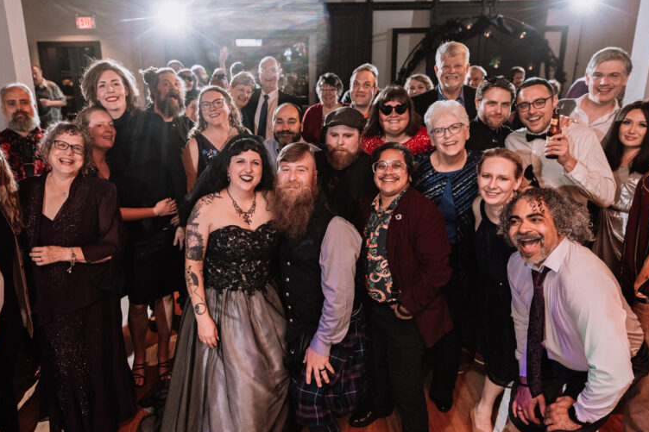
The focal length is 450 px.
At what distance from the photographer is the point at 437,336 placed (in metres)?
2.28

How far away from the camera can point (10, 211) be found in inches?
83.6

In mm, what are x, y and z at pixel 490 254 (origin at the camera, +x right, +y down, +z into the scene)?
(890, 208, 2516)

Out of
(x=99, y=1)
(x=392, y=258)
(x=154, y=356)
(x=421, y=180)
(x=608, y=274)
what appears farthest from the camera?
(x=99, y=1)

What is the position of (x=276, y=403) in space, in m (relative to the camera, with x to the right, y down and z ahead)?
(-0.26, 0.98, 2.38)

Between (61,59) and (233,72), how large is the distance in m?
5.37

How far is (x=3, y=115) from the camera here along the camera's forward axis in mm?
3601

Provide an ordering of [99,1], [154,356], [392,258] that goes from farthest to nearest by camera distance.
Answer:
[99,1]
[154,356]
[392,258]

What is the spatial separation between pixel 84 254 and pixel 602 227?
3.03 m

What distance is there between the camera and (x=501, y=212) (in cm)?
202

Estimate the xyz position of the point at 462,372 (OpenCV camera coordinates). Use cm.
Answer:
(100, 114, 340)

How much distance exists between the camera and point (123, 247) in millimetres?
2394

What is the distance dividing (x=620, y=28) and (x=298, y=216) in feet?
35.3

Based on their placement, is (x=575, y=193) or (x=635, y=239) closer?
(x=635, y=239)

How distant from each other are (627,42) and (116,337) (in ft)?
36.9

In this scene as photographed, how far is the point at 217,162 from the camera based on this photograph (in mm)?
2281

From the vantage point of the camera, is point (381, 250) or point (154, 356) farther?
point (154, 356)

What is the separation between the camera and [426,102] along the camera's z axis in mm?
4067

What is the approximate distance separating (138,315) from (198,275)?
1059mm

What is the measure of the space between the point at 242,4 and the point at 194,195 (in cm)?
896

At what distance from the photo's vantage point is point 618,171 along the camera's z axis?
117 inches

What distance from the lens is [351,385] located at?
2.25 metres

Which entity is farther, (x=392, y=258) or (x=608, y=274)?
(x=392, y=258)
